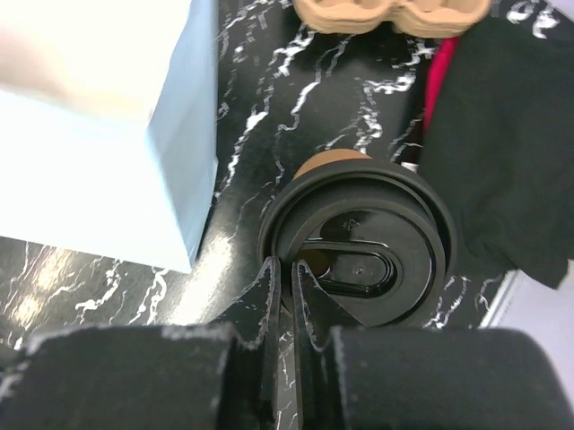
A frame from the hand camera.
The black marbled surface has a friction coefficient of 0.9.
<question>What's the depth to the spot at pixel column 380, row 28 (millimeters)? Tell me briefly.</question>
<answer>Maybe 435 mm.</answer>
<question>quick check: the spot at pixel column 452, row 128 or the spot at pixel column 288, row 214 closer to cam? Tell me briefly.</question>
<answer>The spot at pixel column 288, row 214 is closer.</answer>
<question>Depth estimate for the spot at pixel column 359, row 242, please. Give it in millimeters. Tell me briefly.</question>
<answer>That's 144 mm.</answer>
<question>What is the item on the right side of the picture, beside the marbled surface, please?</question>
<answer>A piece of black fabric</answer>
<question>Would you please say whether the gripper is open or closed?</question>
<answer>The gripper looks closed, with its fingertips together.</answer>
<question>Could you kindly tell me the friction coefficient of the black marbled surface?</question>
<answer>0.9</answer>
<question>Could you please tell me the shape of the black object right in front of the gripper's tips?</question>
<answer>It is round.</answer>
